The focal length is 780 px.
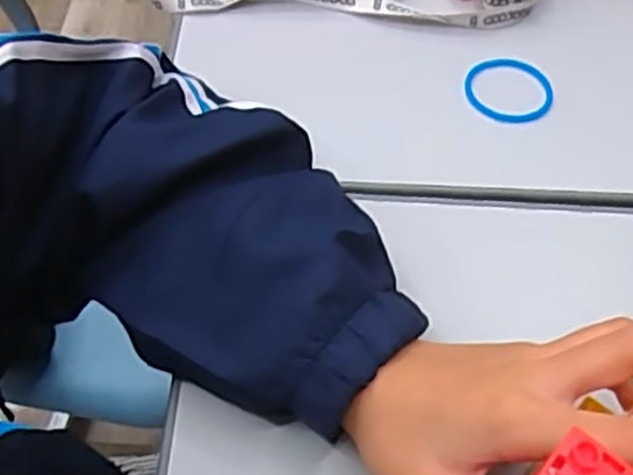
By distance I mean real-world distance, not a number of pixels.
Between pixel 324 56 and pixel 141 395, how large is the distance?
1.099ft

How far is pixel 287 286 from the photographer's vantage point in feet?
1.18

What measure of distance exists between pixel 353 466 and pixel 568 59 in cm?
35.6

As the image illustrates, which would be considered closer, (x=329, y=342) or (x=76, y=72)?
(x=329, y=342)

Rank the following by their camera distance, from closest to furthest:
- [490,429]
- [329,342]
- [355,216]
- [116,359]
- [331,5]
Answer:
[490,429] → [329,342] → [355,216] → [331,5] → [116,359]

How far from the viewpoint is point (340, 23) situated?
21.65 inches

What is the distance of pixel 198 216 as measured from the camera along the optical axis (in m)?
0.38

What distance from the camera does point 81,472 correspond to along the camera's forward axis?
51.5cm

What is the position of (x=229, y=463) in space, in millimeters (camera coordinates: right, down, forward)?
(-40, 103, 367)

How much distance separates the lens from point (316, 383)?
343 mm

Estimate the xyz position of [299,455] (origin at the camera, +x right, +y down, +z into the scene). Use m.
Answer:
(-0.008, 0.100, 0.370)

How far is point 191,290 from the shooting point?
36.7 centimetres

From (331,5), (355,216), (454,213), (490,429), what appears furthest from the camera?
(331,5)

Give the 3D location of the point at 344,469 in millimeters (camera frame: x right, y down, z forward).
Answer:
(13, 105, 367)

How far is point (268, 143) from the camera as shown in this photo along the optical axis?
392 millimetres

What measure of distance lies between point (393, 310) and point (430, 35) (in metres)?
0.25

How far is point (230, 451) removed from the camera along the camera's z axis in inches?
14.58

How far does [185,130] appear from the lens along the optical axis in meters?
0.39

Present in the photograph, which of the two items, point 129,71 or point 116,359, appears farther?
point 116,359

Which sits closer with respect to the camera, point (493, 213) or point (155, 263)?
point (155, 263)

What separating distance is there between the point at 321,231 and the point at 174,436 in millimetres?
118

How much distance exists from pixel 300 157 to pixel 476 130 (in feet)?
0.81

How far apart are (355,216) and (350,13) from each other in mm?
212
